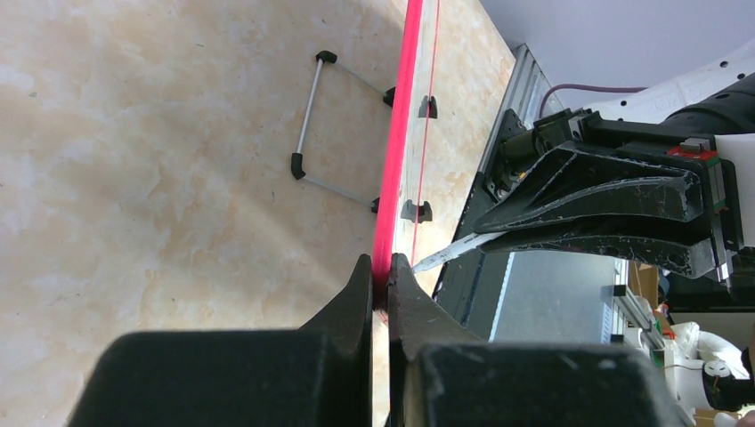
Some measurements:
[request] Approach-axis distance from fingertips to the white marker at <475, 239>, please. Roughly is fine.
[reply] 0.07m ahead.
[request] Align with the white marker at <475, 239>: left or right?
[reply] The white marker at <475, 239>? right.
